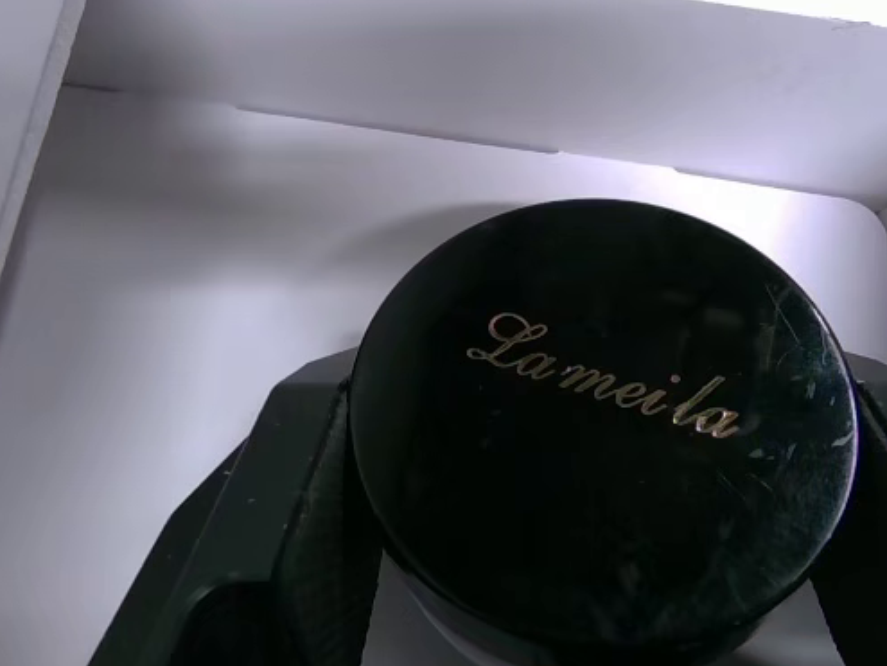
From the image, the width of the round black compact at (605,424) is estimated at 4.8 cm.
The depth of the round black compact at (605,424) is 6.8 cm.
